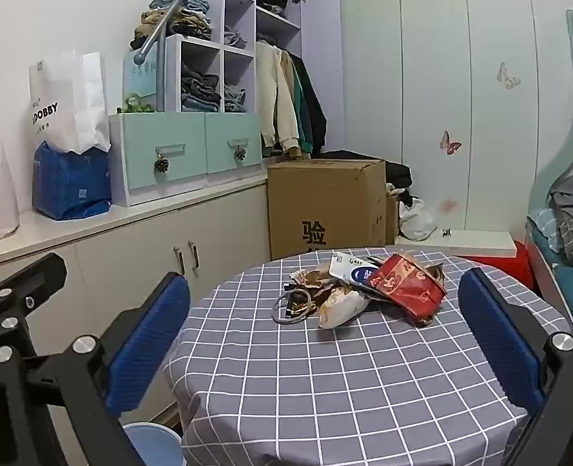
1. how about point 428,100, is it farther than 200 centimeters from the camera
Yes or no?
No
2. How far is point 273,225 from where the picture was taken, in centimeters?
149.6
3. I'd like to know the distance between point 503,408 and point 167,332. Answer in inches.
13.5
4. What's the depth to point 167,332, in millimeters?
100
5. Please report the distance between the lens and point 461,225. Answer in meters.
1.751
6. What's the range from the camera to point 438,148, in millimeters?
1693
